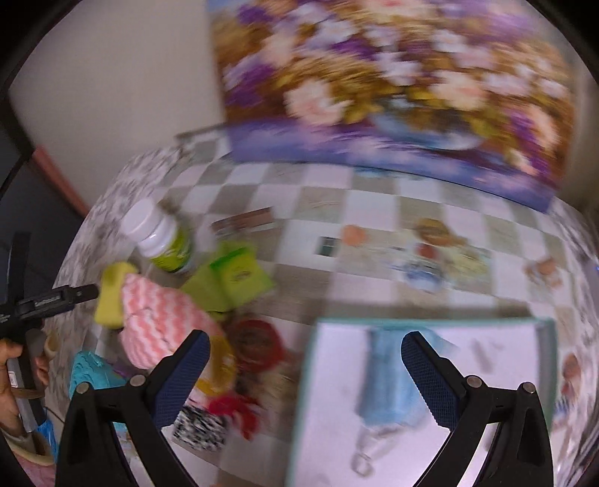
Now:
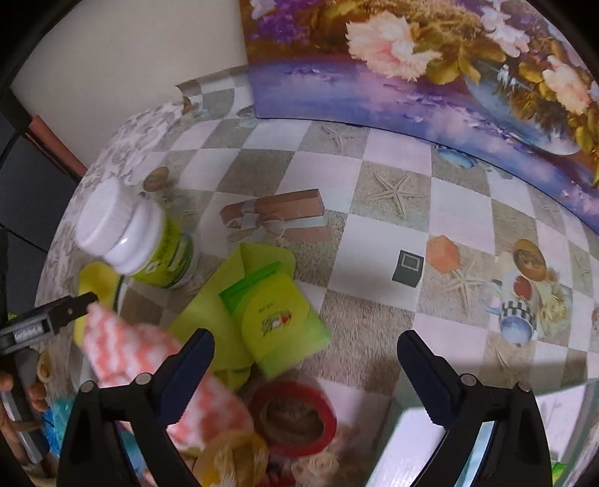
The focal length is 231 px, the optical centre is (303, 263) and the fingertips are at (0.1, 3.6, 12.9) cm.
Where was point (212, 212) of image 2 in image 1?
[205, 226]
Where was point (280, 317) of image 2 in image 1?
[244, 273]
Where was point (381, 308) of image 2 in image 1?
[310, 271]
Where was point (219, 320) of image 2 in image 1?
[209, 283]
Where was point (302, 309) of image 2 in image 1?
[258, 270]
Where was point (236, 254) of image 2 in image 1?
[220, 248]
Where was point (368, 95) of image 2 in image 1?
[305, 140]
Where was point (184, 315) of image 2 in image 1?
[186, 283]
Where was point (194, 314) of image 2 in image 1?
[193, 282]
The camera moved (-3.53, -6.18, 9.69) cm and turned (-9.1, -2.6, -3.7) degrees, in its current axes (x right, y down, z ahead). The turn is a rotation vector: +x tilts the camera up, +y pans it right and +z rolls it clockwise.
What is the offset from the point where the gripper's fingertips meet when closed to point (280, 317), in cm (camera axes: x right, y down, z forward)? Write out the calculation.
Match in image 1: (244, 273)
Lens distortion: small
With the camera's turn undone = (244, 273) rotated by (9.1, 2.6, 3.7) degrees = (255, 233)
Shift in y = 233 - 317 = -84 px
Pixels from centre = 233 - 263 = -30 px
Depth = (focal length × move down - pixels from centre × move ahead) / shift = (231 × (-6.18) - (-30) × 9.69) / (-84) = (-1427.58 - (-290.7)) / (-84) = -1136.88 / (-84) = 13.5 cm
Right of the camera = (x - centre x) × depth / focal length = (280 - 303) × 13.5 / 231 = -1.3 cm
Down from the camera = (y - centre y) × depth / focal length = (317 - 263) × 13.5 / 231 = 3.2 cm
Offset = (right, down, depth) - fingertips = (-1.3, 3.2, 13.5) - (0.1, 3.6, 12.9) = (-1.4, -0.4, 0.6) cm
Is that point where the fingertips would close? maybe
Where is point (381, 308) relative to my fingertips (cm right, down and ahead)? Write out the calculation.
Match in image 1: (310, 271)
Lens distortion: small
With the camera's turn undone = (310, 271) rotated by (9.1, 2.6, 3.7) degrees = (321, 235)
Shift in y = 235 - 308 = -73 px
Pixels from centre = 235 - 263 = -28 px
Depth = (focal length × move down - pixels from centre × move ahead) / shift = (231 × (-6.18) - (-28) × 9.69) / (-73) = (-1427.58 - (-271.32)) / (-73) = -1156.26 / (-73) = 15.8 cm
Right of the camera ≈ 5.7 cm
Down from the camera ≈ 3.3 cm
Offset = (right, down, depth) - fingertips = (5.7, 3.3, 15.8) - (0.1, 3.6, 12.9) = (5.6, -0.3, 2.9) cm
Is that point where the fingertips would close? no
